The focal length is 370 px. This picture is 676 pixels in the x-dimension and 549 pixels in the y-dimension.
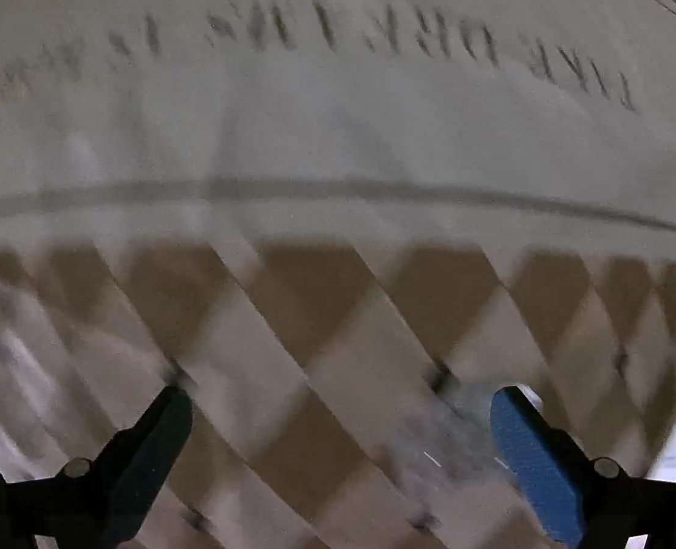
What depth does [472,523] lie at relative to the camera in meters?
0.137

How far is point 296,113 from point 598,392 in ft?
0.599

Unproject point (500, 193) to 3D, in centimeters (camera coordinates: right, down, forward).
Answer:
(6.4, -3.2, 13.4)

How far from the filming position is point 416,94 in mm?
135

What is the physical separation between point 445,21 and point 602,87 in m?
0.091

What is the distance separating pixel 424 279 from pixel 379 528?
0.109 metres

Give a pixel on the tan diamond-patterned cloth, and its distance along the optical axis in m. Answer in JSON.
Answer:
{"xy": [312, 331], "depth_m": 0.131}

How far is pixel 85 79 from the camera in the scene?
4.80 inches

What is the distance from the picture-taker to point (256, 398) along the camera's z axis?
0.425 feet

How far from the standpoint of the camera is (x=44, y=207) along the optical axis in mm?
122

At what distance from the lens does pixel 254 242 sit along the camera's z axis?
0.129 meters

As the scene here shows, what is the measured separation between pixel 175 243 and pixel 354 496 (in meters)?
0.122

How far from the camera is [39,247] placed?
0.122 metres

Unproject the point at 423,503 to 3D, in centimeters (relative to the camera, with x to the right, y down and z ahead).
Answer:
(3.7, 9.8, 13.5)

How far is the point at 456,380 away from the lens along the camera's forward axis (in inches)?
5.29
